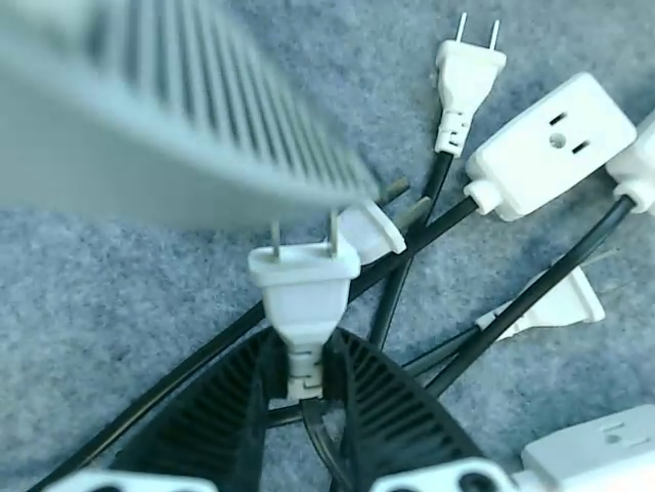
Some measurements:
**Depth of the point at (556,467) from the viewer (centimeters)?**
13.6 cm

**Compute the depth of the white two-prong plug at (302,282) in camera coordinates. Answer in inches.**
4.0 in

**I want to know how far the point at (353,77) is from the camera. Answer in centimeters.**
17.0 cm

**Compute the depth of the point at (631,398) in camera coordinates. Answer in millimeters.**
161 mm

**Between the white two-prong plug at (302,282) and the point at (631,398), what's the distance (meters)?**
0.133 m

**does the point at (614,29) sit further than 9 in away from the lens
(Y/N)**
N

